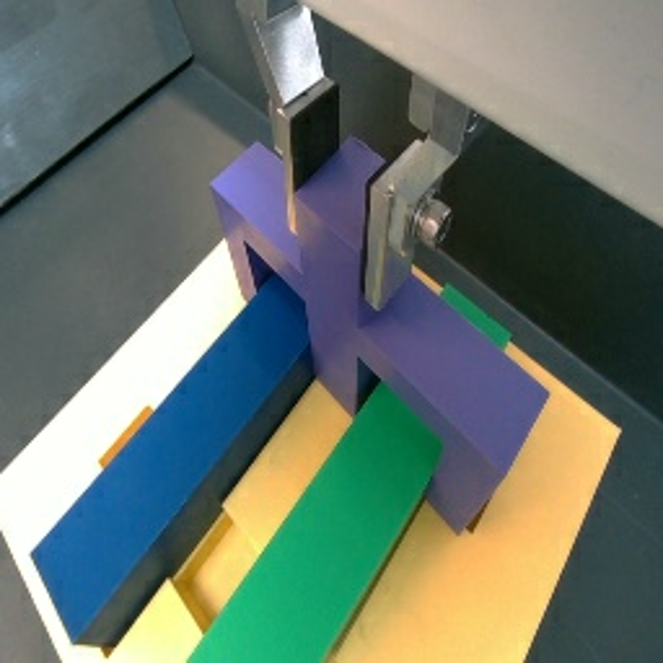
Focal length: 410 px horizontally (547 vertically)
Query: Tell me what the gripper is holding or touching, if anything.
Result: The gripper is holding the upright middle part of a purple piece.
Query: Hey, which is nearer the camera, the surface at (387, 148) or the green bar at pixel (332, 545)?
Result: the green bar at pixel (332, 545)
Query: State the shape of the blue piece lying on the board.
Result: It is a long, straight rectangular bar.
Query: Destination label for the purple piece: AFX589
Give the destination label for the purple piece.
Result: AFX589
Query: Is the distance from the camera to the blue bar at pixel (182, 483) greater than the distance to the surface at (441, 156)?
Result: yes
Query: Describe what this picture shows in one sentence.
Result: A metal gripper holds a purple piece over a blue bar and a green bar on a pale yellow board, with dark grey surfaces around it.
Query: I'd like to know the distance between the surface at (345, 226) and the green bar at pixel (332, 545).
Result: 9.3 cm
